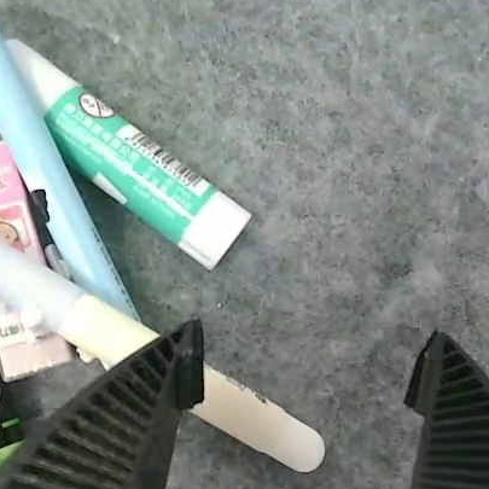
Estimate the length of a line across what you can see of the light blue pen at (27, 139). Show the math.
Real size ≈ 1.1 cm
Edge pixels: (10, 149), (48, 129)
Size in the image = √((48 − 10)² + (149 − 129)²) = 43 px
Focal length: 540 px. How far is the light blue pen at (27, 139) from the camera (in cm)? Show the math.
Distance = focal length × real size ÷ size in the image = 540 × 1.1 ÷ 43 = 13.8 cm
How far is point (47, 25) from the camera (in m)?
0.17
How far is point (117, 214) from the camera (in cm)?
15.8
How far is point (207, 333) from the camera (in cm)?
15.4
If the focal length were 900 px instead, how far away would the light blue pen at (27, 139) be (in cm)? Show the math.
Distance = focal length × real size ÷ size in the image = 900 × 1.1 ÷ 43 = 23.0 cm
